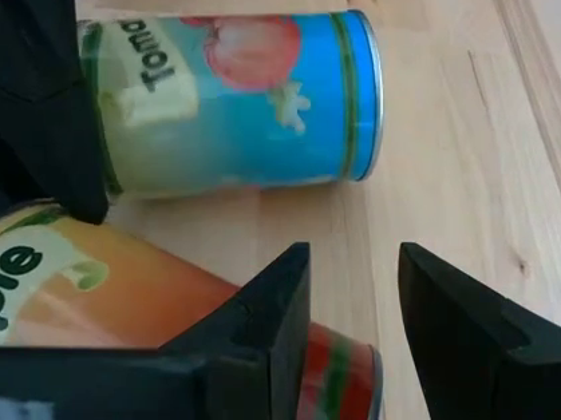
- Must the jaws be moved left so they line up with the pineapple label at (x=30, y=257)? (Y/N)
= Y.
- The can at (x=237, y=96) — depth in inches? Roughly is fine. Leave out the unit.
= 5
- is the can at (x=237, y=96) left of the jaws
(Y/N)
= Y.
